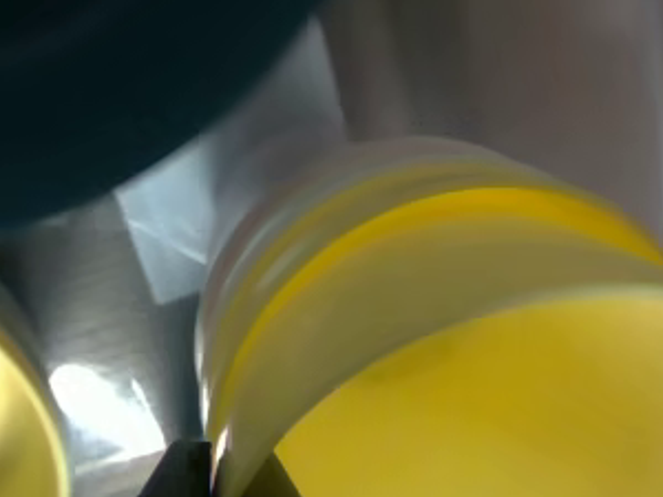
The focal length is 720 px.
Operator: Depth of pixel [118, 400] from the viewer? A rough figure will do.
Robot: about 23 centimetres
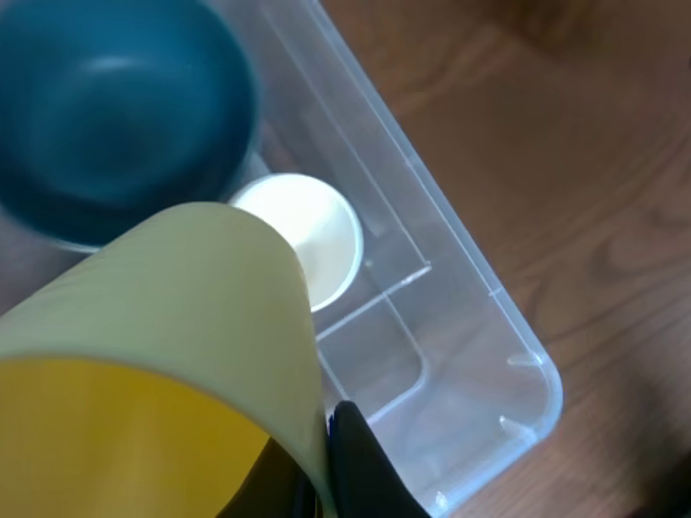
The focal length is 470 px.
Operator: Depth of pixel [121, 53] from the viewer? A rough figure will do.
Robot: about 31 centimetres
